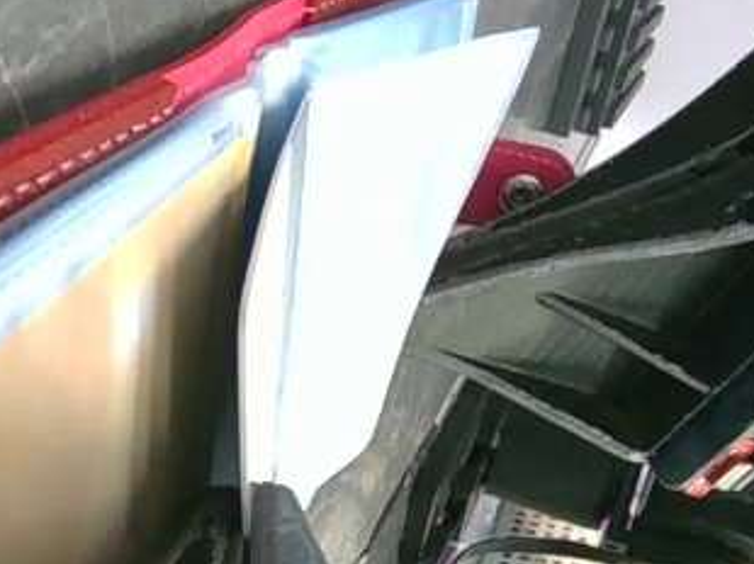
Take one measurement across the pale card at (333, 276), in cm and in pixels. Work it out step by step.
Physical size ≈ 6.9 cm
Opposite edges: (248, 481), (428, 48)
Size in the image = √((428 - 248)² + (481 - 48)²) = 469 px
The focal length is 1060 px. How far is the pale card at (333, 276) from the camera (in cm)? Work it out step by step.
Distance = focal length × physical size / size in the image = 1060 × 6.9 / 469 = 15.6 cm
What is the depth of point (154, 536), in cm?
12.8
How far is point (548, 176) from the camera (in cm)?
25.2
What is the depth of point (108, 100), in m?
0.099
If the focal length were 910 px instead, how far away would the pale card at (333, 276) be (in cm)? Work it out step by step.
Distance = focal length × physical size / size in the image = 910 × 6.9 / 469 = 13.4 cm
